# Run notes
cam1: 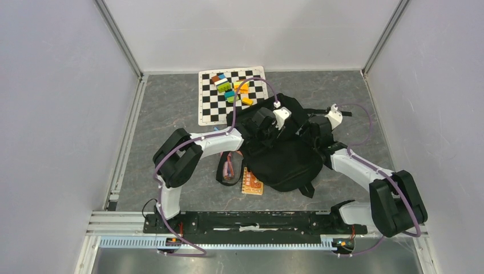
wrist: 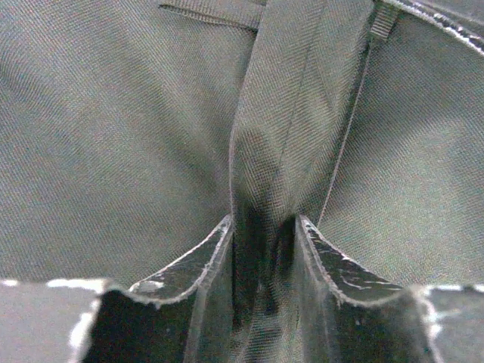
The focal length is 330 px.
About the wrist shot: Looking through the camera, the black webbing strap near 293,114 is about 13.7 centimeters away.
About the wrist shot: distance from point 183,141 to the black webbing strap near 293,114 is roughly 5.0 centimeters
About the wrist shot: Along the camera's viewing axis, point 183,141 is 14.8 centimeters out.
